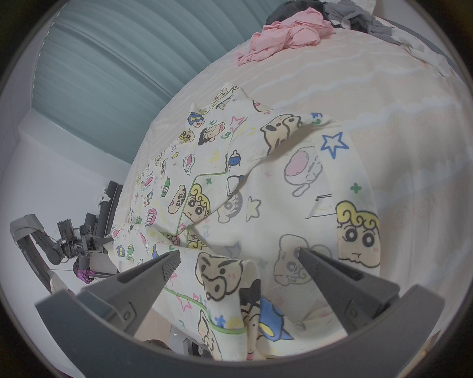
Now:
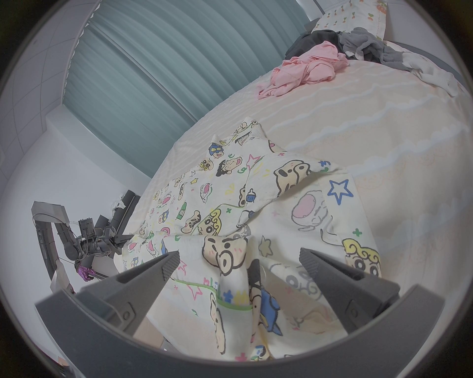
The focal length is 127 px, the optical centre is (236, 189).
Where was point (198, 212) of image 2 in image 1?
[183, 187]
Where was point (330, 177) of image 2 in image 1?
[323, 131]
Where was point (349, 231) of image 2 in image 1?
[346, 187]
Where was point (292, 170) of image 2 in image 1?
[281, 124]
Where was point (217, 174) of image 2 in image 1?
[199, 143]
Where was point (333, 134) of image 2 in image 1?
[321, 92]
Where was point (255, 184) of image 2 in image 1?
[240, 145]
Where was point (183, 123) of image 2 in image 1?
[158, 100]
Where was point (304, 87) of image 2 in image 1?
[288, 51]
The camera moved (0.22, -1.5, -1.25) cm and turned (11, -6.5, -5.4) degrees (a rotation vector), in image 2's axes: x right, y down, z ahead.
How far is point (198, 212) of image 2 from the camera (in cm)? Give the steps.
Match in image 1: (183, 187)
Lens distortion: small
With the camera's turn undone = (183, 187) rotated by (-11, 6.5, 5.4) degrees = (198, 207)
Shift in y = 207 - 212 = -5 px, too small to triangulate
Depth: about 23.0 cm
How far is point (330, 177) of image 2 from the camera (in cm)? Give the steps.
Match in image 1: (323, 131)
Lens distortion: too large to triangulate
Depth: about 11.0 cm
